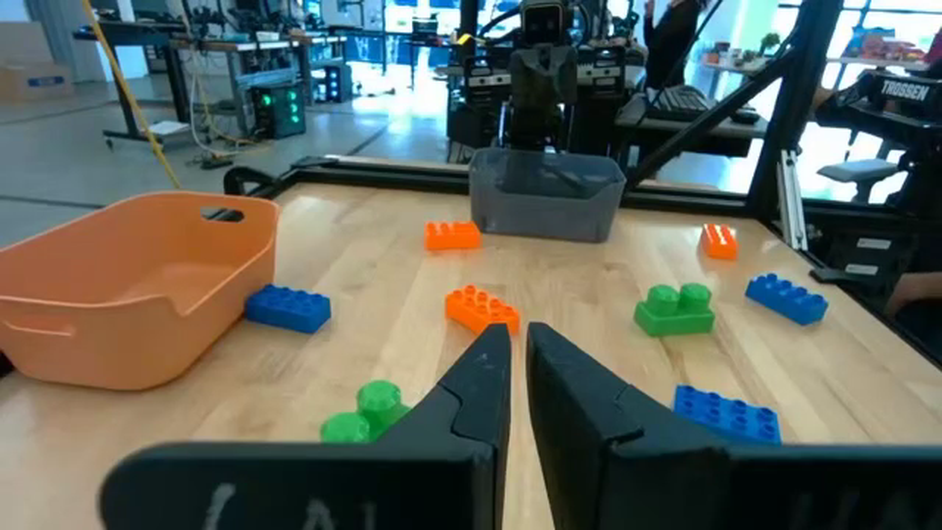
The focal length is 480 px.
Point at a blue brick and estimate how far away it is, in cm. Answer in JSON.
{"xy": [744, 421], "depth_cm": 30.6}
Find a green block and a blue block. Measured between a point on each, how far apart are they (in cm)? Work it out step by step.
Green block: pixel (671, 314), depth: about 42.1 cm
Blue block: pixel (286, 308), depth: about 39.8 cm
Offset across the image: about 33.2 cm
Depth offset = 42.1 - 39.8 = 2.3 cm
Distance = sqrt(offset across the image^2 + depth offset^2) = sqrt(33.2^2 + 2.3^2) = 33.3 cm
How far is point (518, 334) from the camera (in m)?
0.416
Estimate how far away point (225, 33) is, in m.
3.943
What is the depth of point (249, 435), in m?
0.300
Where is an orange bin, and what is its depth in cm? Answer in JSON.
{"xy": [128, 284], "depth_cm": 43.3}
